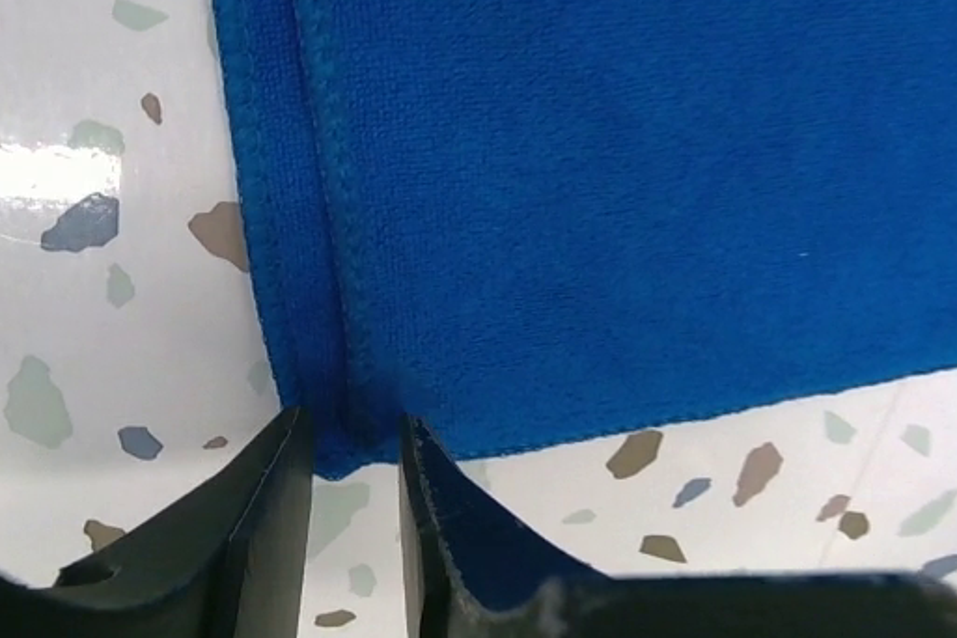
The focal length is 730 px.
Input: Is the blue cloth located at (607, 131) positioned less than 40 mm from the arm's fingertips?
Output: no
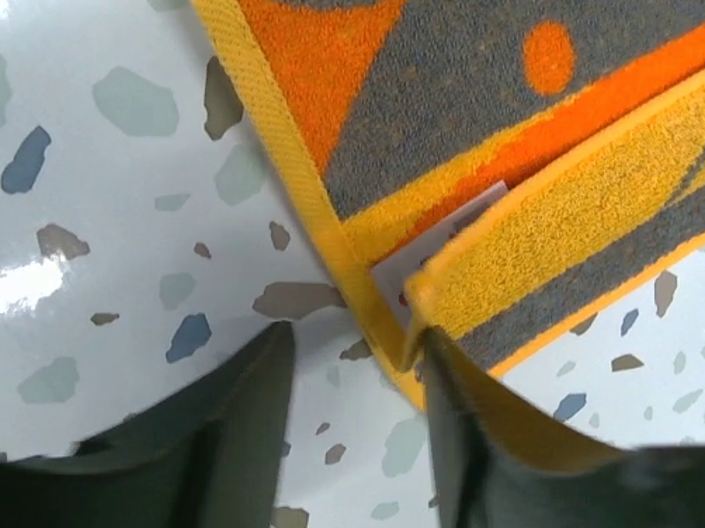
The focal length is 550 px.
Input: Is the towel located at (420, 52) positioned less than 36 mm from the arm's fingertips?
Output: no
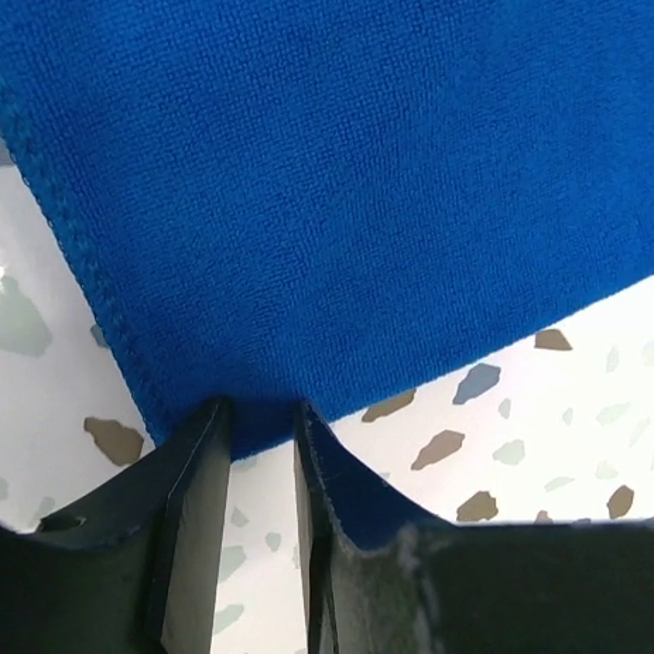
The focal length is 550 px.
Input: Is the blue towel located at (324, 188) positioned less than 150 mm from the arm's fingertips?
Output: yes
